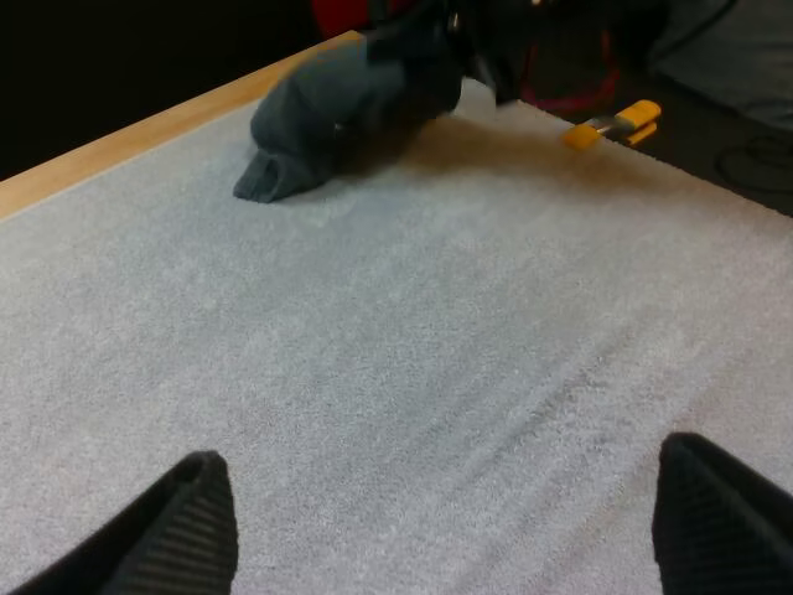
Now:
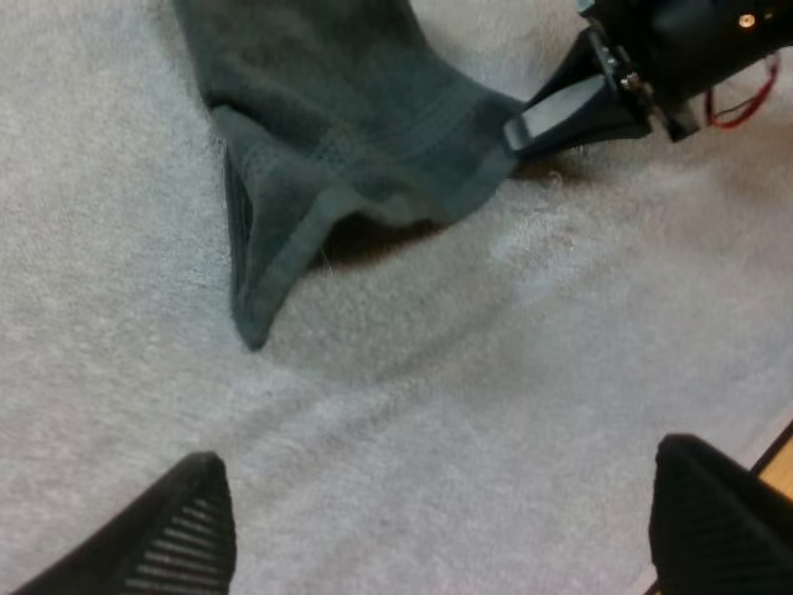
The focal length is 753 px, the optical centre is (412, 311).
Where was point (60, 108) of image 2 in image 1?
[131, 427]
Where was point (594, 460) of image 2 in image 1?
out of view
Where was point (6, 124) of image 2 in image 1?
[86, 451]
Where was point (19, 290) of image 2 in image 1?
out of view
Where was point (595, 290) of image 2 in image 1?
[641, 494]
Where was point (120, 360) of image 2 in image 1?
out of view
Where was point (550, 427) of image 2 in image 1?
out of view
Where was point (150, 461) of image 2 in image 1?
out of view
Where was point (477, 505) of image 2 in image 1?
out of view
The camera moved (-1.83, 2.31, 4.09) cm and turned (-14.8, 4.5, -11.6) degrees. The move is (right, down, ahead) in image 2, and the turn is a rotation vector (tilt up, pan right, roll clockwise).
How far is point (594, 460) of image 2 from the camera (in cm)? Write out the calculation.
Same point in image 1: out of view, so can't triangulate
Depth ≈ 38.5 cm
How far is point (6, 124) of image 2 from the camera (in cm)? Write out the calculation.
Same point in image 1: (86, 451)
Lens distortion: small
Corrected for the turn = (86, 451) rotated by (14.8, -4.5, 11.6) degrees = (12, 181)
Shift in y = 181 - 124 = 57 px
Pixels from centre = 181 - 311 = -130 px
Depth = (focal length × move down - pixels from centre × move ahead) / shift = (753 × 2.31 - (-130) × 4.09) / 57 = (1739.43 - (-531.7)) / 57 = 2271.13 / 57 = 39.8 cm
